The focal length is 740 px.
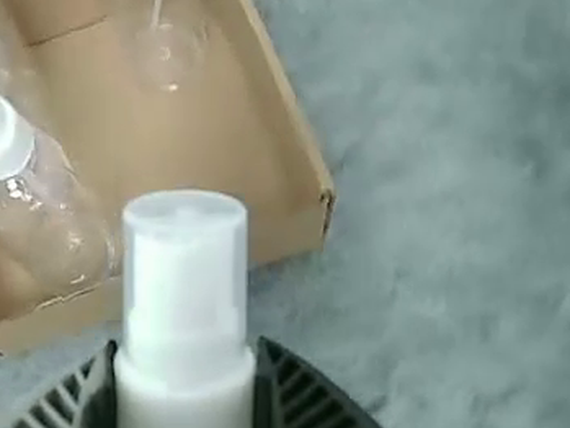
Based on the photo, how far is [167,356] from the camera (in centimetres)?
11.5

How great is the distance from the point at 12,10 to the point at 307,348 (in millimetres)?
200

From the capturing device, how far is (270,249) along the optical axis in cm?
29.9

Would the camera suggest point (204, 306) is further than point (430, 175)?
No

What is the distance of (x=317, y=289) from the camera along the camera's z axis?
29.5 cm

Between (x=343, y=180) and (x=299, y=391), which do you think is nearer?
(x=299, y=391)

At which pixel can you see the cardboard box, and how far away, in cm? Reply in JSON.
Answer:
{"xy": [260, 108], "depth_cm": 33.4}

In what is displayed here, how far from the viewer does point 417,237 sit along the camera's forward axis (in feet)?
0.998

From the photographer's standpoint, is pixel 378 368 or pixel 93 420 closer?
pixel 93 420

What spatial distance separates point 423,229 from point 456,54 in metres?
0.079

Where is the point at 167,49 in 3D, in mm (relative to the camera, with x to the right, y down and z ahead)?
(-53, -73, 336)

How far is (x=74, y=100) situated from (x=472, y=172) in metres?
0.178

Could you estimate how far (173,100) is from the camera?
1.130 ft

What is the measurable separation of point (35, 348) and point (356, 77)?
17.6 cm

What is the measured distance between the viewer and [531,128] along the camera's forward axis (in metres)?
0.322

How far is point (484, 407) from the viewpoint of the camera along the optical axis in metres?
0.289

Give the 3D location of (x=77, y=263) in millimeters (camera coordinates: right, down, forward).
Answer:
(-80, 19, 281)

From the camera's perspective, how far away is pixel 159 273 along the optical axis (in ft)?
0.368
